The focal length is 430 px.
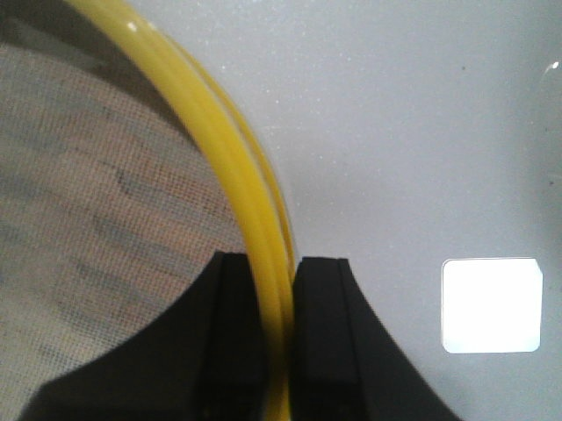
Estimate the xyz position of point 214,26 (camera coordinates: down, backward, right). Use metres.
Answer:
(-0.060, -0.157, -0.024)

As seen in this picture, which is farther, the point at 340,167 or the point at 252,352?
the point at 340,167

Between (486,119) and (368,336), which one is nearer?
(368,336)

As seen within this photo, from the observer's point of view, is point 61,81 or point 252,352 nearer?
point 252,352

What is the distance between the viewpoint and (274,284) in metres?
0.09

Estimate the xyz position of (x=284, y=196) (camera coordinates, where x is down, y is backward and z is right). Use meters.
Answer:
(0.002, -0.162, 0.001)

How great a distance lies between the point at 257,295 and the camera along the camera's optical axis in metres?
0.10

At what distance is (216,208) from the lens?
15.4 cm

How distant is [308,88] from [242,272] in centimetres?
8.1

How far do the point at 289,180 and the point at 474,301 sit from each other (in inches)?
3.25

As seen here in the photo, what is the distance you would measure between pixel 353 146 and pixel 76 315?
0.12 metres

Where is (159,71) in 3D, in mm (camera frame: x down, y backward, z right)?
(-26, -95, -27)

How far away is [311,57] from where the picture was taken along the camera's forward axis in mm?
157

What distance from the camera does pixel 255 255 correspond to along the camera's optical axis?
0.306 feet

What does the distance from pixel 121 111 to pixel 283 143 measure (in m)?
0.06

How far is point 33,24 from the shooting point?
155 millimetres

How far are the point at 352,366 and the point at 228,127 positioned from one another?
0.05 m

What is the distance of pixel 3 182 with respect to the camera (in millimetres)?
164

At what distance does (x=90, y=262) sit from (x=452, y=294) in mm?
137

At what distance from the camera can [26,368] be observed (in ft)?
0.56

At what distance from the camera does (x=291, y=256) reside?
0.507ft
